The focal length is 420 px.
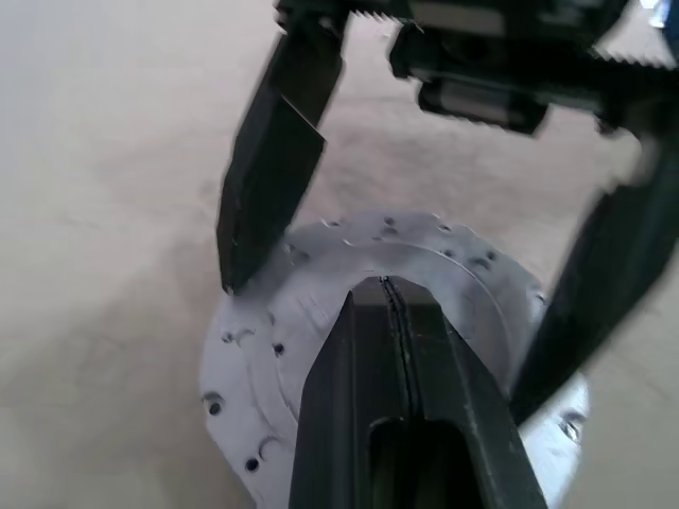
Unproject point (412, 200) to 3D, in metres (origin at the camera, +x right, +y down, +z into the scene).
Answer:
(0.030, -0.023, 0.172)

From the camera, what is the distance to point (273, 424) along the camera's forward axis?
0.306 feet

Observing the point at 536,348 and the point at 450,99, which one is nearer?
the point at 536,348

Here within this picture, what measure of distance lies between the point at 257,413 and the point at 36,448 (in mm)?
70

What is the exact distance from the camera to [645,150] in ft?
0.26

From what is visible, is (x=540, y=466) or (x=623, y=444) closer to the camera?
(x=540, y=466)

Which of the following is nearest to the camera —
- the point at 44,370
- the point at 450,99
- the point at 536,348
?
the point at 536,348

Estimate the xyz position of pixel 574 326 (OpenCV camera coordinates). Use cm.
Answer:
(4.1, 1.2, 7.3)

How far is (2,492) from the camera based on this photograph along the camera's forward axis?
10.7 cm

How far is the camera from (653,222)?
7.1cm

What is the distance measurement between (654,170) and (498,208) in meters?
0.09

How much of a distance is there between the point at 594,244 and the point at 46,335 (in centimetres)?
15.5

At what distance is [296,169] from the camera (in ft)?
0.38

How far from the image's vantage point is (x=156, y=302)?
0.459 ft

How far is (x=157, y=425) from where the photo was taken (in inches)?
4.62

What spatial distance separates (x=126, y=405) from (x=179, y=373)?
0.055 ft

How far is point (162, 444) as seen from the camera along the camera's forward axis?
4.51 inches

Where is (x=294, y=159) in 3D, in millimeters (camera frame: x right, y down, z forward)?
(-12, -26, 113)

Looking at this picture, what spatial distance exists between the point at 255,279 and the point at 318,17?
7.2 cm

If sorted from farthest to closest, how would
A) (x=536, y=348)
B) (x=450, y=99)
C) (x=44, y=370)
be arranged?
(x=44, y=370), (x=450, y=99), (x=536, y=348)

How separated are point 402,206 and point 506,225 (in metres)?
0.04

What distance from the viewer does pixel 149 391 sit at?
123 millimetres

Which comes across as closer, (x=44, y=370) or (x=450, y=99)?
(x=450, y=99)
